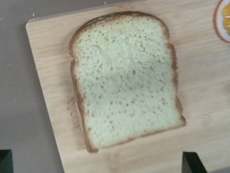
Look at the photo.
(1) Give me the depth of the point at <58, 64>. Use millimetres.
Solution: Approximately 294 mm.
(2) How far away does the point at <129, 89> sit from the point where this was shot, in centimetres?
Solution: The camera is 31.8 cm from the point at <129, 89>.
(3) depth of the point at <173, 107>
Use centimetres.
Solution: 33.7 cm, roughly.
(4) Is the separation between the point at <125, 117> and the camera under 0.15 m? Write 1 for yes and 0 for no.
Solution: 0
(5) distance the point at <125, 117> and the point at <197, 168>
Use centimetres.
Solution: Estimated: 20.0 cm.
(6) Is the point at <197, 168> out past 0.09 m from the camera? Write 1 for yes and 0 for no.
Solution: 1
